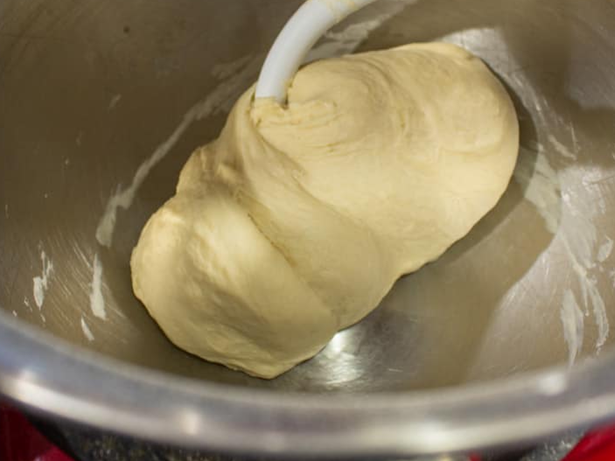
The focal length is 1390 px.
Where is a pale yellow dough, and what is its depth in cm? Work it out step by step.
Location: (324, 201)
Edges: (160, 324), (494, 79)
Apparent size = sqrt((494 - 160)^2 + (324 - 79)^2) = 414 px
True size ≈ 15.2 cm
Depth = focal length * true size / apparent size = 1390 * 15.2 / 414 = 51.0 cm
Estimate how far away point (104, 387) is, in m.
0.344
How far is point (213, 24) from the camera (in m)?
0.537
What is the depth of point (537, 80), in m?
0.543
